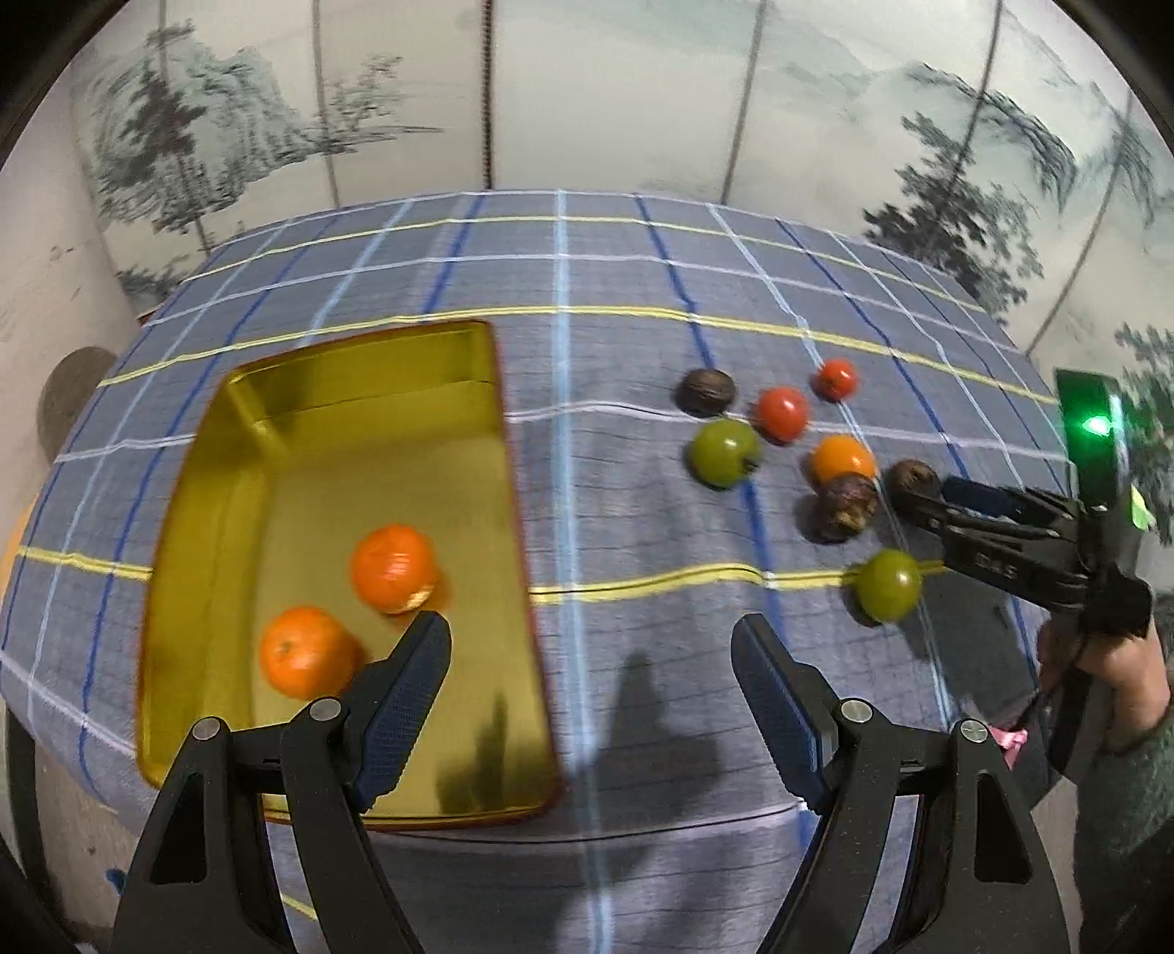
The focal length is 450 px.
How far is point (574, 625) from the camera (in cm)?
18.9
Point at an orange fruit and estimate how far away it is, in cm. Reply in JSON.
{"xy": [393, 564], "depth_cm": 16.6}
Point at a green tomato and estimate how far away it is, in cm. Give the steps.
Position in the image: (723, 455)
Endpoints: (706, 425), (742, 479)
Span in pixels = sqrt((742 - 706)**2 + (479 - 425)**2) = 65 px
True span ~ 3.3 cm
Distance from the camera = focal length * true span / span in pixels = 450 * 3.3 / 65 = 22.8 cm
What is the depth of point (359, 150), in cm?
72.4
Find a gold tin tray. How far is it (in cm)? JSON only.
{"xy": [320, 445], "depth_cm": 23.4}
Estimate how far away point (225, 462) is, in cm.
20.2
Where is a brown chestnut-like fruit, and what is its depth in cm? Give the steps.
Position in the image: (706, 392)
Endpoints: (675, 392), (737, 392)
Span in pixels = 737 - 675 = 62 px
True span ~ 3.8 cm
Distance from the camera = focal length * true span / span in pixels = 450 * 3.8 / 62 = 27.6 cm
